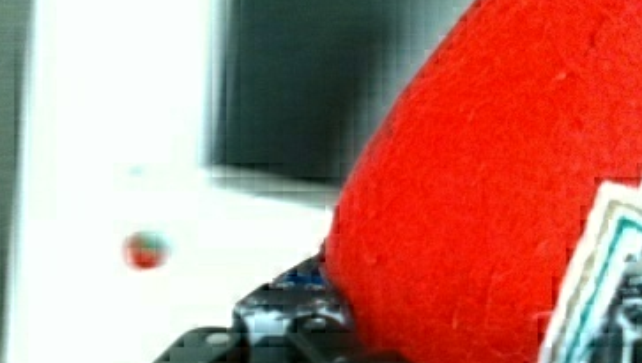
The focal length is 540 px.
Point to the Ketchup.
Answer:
(492, 186)

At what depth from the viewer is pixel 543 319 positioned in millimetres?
112

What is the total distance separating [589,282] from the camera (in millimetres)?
113

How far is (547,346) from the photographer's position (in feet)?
0.369

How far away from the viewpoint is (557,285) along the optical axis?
0.367ft
